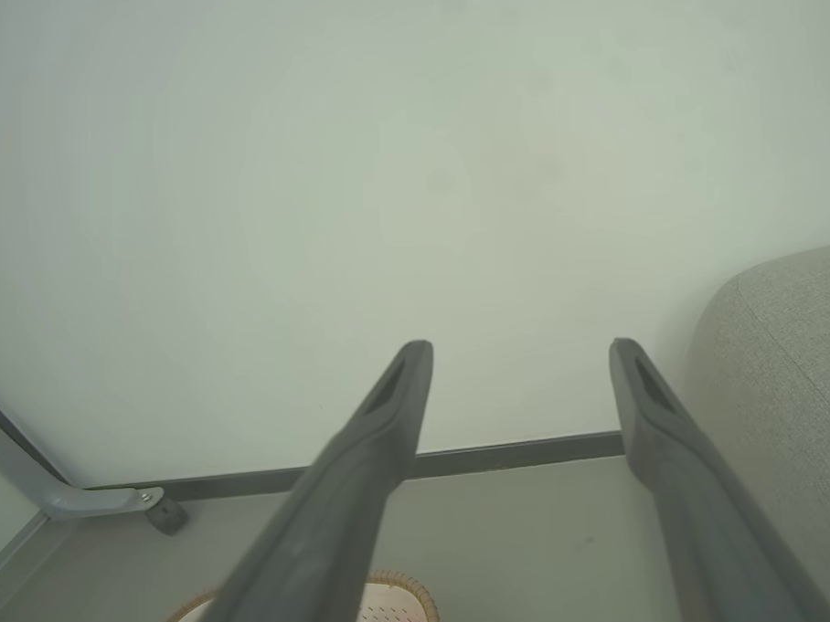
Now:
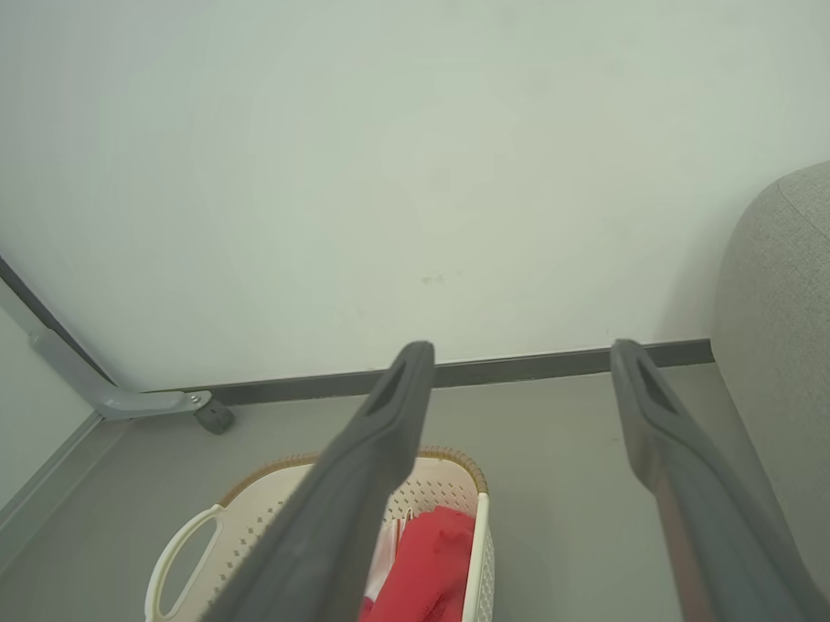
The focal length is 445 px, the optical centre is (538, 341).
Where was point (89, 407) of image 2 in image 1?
[34, 507]
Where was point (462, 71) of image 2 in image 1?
[412, 175]
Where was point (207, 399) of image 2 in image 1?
[159, 497]
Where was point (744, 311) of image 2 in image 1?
[709, 415]
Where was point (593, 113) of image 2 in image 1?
[547, 212]
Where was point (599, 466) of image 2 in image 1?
[570, 570]
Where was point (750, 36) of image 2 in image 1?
[697, 137]
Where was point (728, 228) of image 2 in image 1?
[691, 316]
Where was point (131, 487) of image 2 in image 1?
[73, 595]
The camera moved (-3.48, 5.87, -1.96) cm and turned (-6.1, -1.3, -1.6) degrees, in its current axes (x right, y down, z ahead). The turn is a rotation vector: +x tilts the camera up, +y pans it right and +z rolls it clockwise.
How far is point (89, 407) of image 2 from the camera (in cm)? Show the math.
Match in image 1: (34, 507)
Lens distortion: too large to triangulate
Depth ≈ 72.1 cm
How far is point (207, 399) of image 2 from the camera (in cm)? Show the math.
Match in image 1: (159, 497)
Lens distortion: too large to triangulate
Depth ≈ 73.2 cm
